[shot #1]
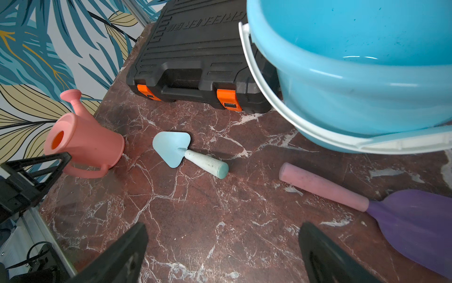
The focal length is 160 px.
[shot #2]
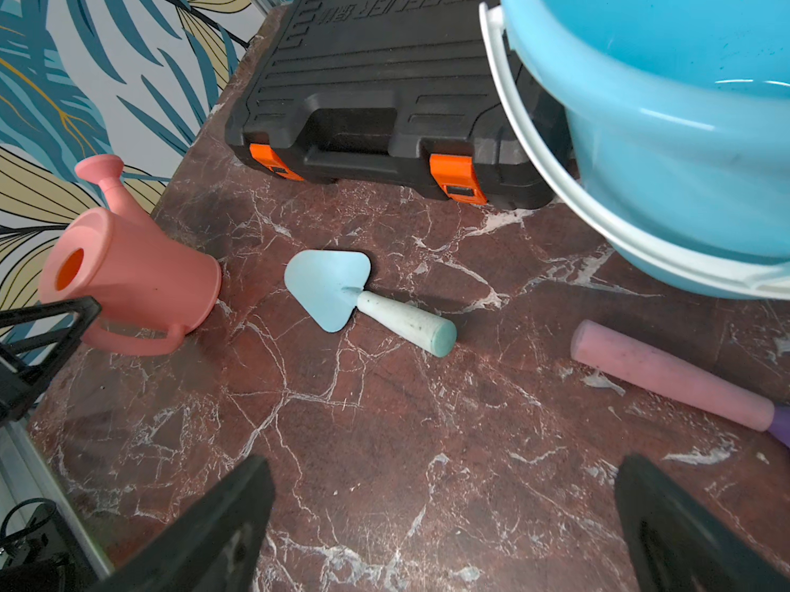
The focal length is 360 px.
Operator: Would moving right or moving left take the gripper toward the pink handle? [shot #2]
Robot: right
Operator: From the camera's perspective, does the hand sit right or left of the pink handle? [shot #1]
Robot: left
